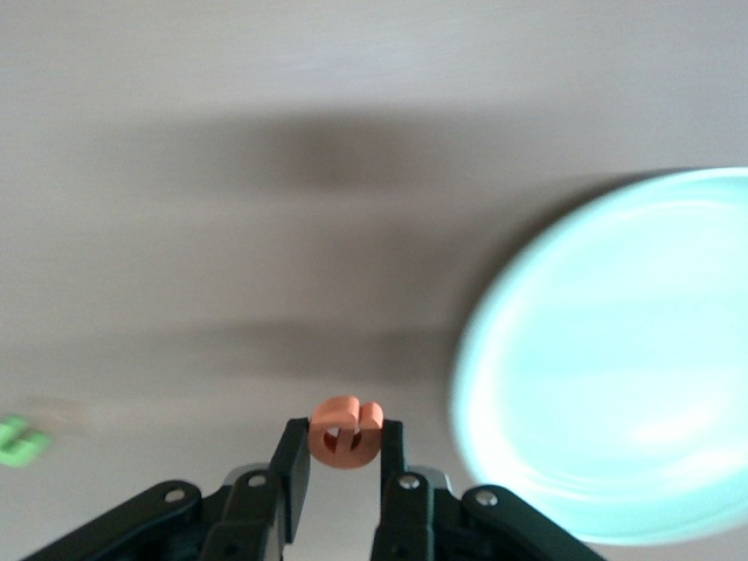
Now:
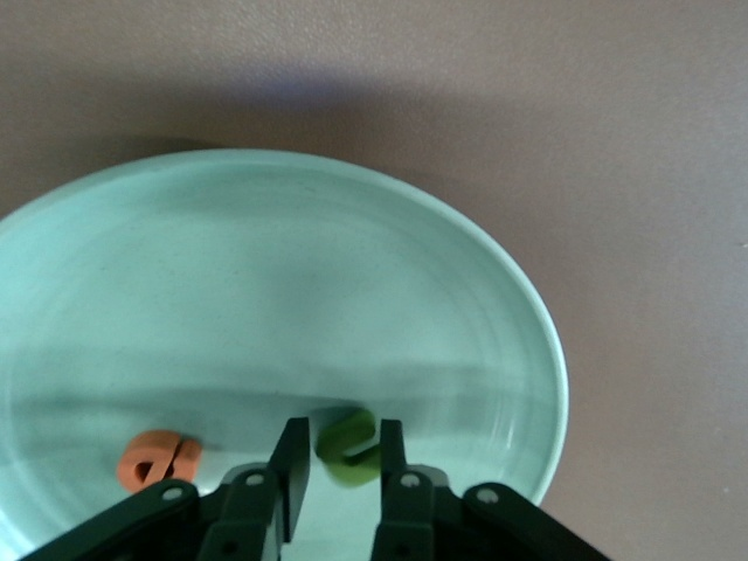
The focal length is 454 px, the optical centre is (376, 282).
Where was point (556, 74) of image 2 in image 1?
out of view
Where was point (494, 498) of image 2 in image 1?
on the gripper
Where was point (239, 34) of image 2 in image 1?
[626, 98]
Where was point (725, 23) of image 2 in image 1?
out of view
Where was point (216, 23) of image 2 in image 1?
[613, 95]
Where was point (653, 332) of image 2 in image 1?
out of view
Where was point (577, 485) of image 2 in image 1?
out of view
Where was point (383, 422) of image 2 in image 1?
on the gripper
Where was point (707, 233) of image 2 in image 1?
out of view
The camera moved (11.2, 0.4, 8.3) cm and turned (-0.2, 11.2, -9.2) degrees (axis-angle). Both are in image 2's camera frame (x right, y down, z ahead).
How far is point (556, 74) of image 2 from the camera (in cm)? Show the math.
In image 1: out of view, so can't triangulate
Depth ~ 13.4 cm
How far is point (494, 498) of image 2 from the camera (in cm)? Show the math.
In image 1: it moves with the camera, so can't triangulate
Depth ~ 10.7 cm
